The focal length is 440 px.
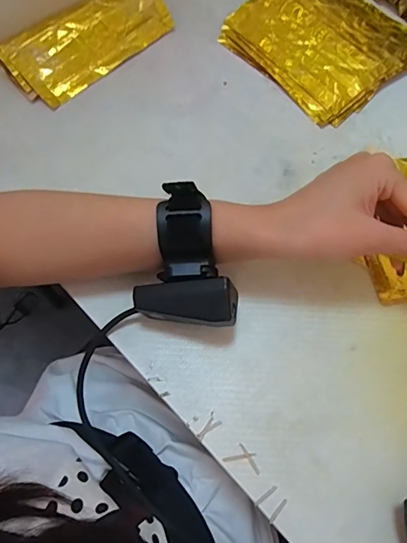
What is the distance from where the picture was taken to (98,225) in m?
0.29

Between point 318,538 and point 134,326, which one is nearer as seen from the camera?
point 318,538

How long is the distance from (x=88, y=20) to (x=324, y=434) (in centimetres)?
41.1

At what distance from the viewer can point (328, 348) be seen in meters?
0.32

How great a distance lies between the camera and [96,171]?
1.240 feet

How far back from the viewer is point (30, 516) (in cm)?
24.2

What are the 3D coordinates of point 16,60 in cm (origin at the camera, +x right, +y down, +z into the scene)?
(-16.2, -18.3, 40.1)

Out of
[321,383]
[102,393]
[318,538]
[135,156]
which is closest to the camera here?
[318,538]

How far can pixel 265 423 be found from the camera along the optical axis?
302mm

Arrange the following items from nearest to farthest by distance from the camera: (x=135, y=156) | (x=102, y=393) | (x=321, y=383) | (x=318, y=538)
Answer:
(x=318, y=538)
(x=321, y=383)
(x=135, y=156)
(x=102, y=393)

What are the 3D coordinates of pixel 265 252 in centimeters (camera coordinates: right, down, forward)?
(4.1, -1.2, 28.4)

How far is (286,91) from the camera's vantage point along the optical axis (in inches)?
16.55

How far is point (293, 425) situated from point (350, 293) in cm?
11.3

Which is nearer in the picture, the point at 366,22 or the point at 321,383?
the point at 321,383

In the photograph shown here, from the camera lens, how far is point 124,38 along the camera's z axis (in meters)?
0.43

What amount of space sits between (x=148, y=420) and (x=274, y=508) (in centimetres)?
14.3

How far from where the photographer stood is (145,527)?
1.022 feet

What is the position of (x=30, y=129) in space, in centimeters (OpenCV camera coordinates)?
(-14.9, -12.2, 39.2)

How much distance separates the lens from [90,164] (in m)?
0.38

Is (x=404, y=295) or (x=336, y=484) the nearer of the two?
(x=336, y=484)

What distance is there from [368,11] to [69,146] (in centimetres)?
33.2

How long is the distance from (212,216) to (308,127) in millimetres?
177

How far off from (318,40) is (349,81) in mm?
54
